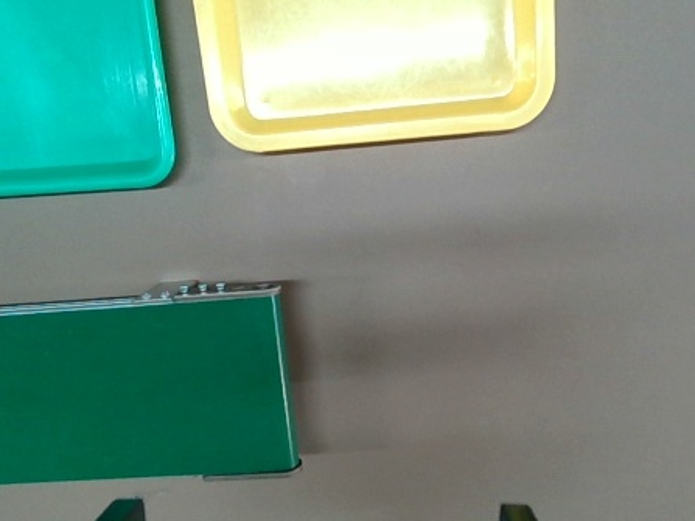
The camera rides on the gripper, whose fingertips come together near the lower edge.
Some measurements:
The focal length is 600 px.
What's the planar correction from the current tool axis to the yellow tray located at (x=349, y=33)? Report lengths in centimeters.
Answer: left by 0.1 and up by 23.2
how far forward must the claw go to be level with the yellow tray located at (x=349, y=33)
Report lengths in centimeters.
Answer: 33.7
